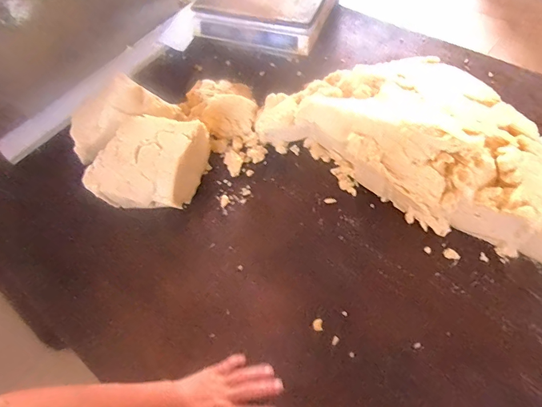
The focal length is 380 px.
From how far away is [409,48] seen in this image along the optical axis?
104.2 centimetres

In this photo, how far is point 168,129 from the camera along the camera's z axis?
2.675 ft

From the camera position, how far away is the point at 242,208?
82.2cm

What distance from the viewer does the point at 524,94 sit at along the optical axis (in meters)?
0.87

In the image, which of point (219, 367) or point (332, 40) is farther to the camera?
point (332, 40)

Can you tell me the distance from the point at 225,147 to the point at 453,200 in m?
0.51

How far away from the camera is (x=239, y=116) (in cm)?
89.2

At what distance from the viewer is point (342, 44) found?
42.24 inches

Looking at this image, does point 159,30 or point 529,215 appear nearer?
point 529,215

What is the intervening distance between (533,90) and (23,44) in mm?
1326

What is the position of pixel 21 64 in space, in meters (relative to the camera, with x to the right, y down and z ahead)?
(-0.732, -0.408, 1.146)

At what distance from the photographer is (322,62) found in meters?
1.05

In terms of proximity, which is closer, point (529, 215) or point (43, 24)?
point (529, 215)

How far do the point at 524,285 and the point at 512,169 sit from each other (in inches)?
8.27

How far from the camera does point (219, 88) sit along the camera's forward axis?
3.047ft

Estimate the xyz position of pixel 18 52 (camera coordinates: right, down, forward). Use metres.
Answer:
(-0.716, -0.428, 1.107)

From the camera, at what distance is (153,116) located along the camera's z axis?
0.85 meters

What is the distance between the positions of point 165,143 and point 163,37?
50.3cm

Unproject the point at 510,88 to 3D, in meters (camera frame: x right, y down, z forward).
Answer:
(0.570, -0.273, 0.886)

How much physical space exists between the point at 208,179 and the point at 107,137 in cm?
22.9

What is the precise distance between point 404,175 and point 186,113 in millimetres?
566

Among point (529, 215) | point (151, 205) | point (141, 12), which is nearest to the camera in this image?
point (529, 215)

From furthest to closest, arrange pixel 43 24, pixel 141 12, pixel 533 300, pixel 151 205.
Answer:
pixel 141 12
pixel 43 24
pixel 151 205
pixel 533 300
